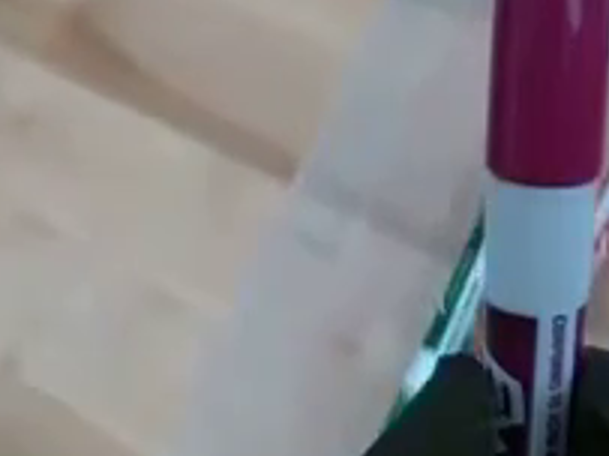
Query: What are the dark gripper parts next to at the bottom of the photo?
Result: They are next to the lower part of the dark pink and white marker-like object.
Query: Tell me which of the spot at (31,448) and the spot at (511,454) sits nearer to the lens.
Result: The spot at (511,454), I think.
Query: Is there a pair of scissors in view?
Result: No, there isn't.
Query: Which of these two is further from the camera: the held marker located at (550,16), the spot at (433,97)?
Result: The spot at (433,97), it's more distant.
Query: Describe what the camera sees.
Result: A dark pink and white marker-like object with printed text stands out on the right, with dark gripper parts at the bottom. Behind it is a shiny green edge, and a hazy, translucent-looking strip runs through the middle. The background is a blurry, light wood-toned surface with darker lines.
